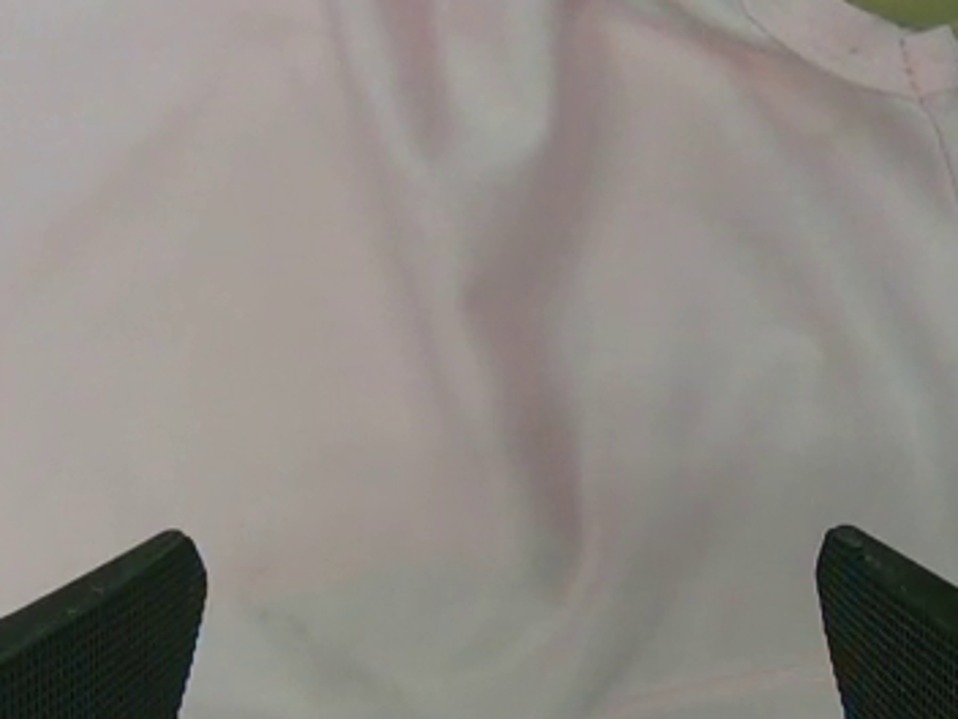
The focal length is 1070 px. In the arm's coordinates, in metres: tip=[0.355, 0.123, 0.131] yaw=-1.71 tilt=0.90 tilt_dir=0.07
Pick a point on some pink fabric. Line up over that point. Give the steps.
Pink fabric: at (355, 170)
Spot straight below the gripper: (641, 494)
Offset right in the picture ≈ -0.072 m
Offset up in the picture ≈ 0.083 m
Picture right, in the arm's axes = (cos(yaw), sin(yaw)) = (cos(-1.71), sin(-1.71)) = (-0.139, -0.990)
Picture up, in the arm's axes = (-sin(yaw), cos(yaw)) = (0.990, -0.139)
Move = offset right · picture right + offset up · picture up = -0.072 · (-0.139, -0.990) + 0.083 · (0.990, -0.139) = (0.092, 0.060) m
New position = tip + move = (0.355, 0.123) + (0.092, 0.060) = (0.447, 0.183) m
Length of the move = √(0.092² + 0.060²) = 0.110 m
Lined up to begin with (within 0.02 m)? 0.110 ≥ 0.02, so no
